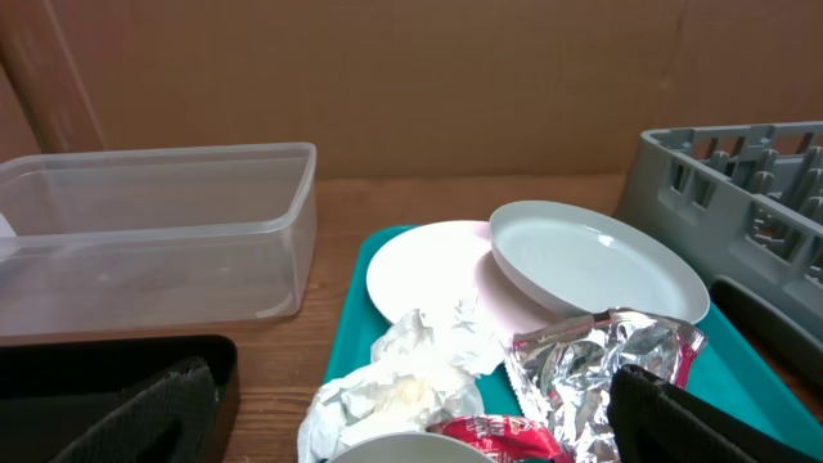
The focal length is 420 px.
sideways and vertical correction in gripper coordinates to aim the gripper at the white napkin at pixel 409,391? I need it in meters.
Go 0.002 meters left and 0.113 meters down.
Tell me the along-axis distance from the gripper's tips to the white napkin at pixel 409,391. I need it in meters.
0.102 meters forward.
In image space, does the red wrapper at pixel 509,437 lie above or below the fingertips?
The red wrapper at pixel 509,437 appears below the fingertips in the shot.
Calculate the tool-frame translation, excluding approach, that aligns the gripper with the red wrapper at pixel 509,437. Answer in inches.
Move the gripper 2.2 inches right and 5.4 inches down.
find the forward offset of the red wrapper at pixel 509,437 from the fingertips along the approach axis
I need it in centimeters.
The red wrapper at pixel 509,437: 9.1 centimeters.
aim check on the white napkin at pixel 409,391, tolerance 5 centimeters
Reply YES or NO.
NO
